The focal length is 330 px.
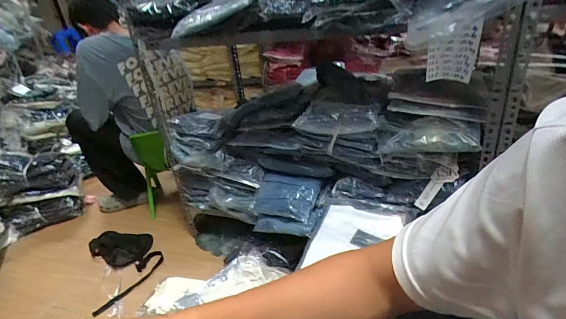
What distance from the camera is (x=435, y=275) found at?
12.08 inches

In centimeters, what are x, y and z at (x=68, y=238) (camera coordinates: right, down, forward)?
(-89.5, 33.0, 139.1)

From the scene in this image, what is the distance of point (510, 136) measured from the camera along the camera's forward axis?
774 millimetres

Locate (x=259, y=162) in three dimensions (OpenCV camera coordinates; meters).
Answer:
(-0.079, 0.011, 1.111)

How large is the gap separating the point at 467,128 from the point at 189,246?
3.393 ft

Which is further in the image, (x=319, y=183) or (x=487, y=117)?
(x=319, y=183)

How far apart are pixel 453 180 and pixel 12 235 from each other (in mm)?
1732

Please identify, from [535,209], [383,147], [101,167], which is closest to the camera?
[535,209]

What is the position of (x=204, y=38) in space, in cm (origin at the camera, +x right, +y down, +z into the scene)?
(-21.4, -32.8, 90.3)

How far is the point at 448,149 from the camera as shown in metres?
0.796

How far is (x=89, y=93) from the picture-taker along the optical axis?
132.3 cm

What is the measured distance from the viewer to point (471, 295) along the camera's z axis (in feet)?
0.959

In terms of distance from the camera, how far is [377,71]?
203.9 cm

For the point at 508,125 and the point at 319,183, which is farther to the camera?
the point at 319,183

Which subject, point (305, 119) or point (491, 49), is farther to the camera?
point (305, 119)

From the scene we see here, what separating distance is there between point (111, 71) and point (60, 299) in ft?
2.664

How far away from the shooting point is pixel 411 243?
33.7 cm

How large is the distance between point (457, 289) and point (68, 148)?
6.673 ft

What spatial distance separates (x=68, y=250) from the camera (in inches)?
52.62

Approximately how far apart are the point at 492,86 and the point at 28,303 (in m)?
1.543

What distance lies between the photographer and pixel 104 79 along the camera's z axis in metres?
1.261

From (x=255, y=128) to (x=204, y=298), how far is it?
0.545 metres

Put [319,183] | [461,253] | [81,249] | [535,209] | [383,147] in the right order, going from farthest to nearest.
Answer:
[81,249] > [319,183] > [383,147] > [461,253] > [535,209]
